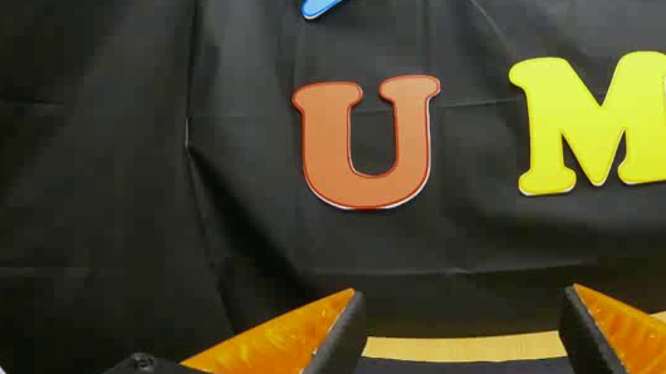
Operator: closer one? pixel (548, 29) / pixel (333, 69)
Robot: Pixel (548, 29).
Operator: Find the distance between pixel (254, 113) and the camera.
Robot: 96.3 cm.
Operator: How far would I have to move to get from pixel (143, 4) to pixel (333, 69) in a straight line?
Robot: 52.5 cm.
Operator: From the camera's point of view, is pixel (655, 265) or pixel (143, 4) farther away?
Robot: Pixel (143, 4).
Operator: Pixel (245, 26) — depth?
Robot: 95.2 cm.
Operator: What's the depth to pixel (505, 225)?
Robot: 80.6 cm.
